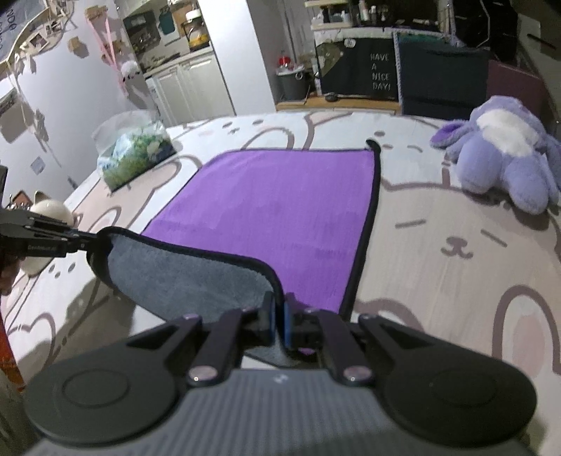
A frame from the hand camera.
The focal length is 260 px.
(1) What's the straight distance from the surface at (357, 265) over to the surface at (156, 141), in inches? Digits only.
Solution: 18.8
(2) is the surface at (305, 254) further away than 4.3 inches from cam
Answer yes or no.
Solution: Yes
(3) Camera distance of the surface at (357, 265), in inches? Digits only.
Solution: 9.1
